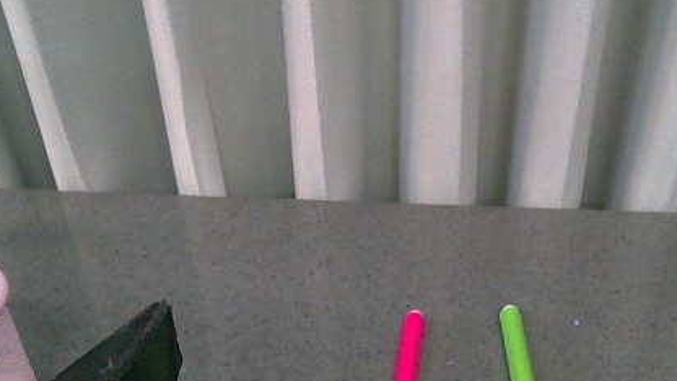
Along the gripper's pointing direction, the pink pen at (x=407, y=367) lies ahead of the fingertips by 241 millimeters.
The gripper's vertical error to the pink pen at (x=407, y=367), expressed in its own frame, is 261 millimeters down.
